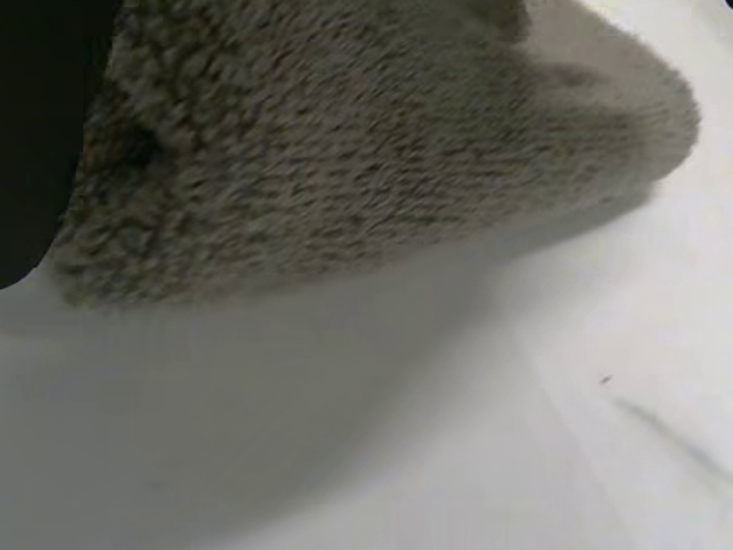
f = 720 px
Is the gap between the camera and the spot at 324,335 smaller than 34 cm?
Yep.

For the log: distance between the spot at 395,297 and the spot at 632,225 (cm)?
About 11.5 cm.

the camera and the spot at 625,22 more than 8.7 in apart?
Yep.

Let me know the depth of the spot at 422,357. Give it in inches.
About 6.0 in.

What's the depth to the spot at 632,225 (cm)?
About 23.4 cm.

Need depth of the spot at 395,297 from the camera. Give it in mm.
About 158 mm.

